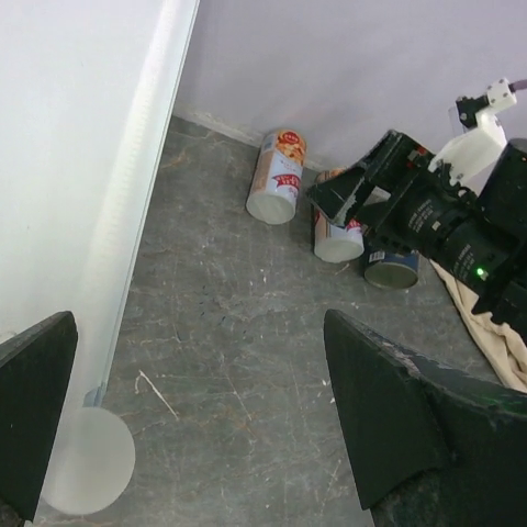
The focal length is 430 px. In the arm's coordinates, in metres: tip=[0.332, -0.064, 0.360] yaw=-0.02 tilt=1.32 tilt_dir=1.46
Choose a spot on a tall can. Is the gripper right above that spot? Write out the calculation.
Tall can: pixel (271, 200)
Going straight down, the gripper lands at: (87, 409)
Offset right in the image: about 0.203 m
Offset up in the image: about 0.263 m
Image right, in the arm's axes = (cos(yaw), sin(yaw)) = (cos(-0.02), sin(-0.02)) = (1.000, -0.020)
Image up, in the arm's axes = (-sin(yaw), cos(yaw)) = (0.020, 1.000)
Move = offset right * image right + offset up * image up = 0.203 * (1.000, -0.020) + 0.263 * (0.020, 1.000) = (0.208, 0.259) m
Goal = tip + move = (0.332, -0.064) + (0.208, 0.259) = (0.540, 0.195) m
Distance to move = sqrt(0.208^2 + 0.259^2) = 0.332 m
Lined up (within 0.02 m)? 0.332 >= 0.02, so no
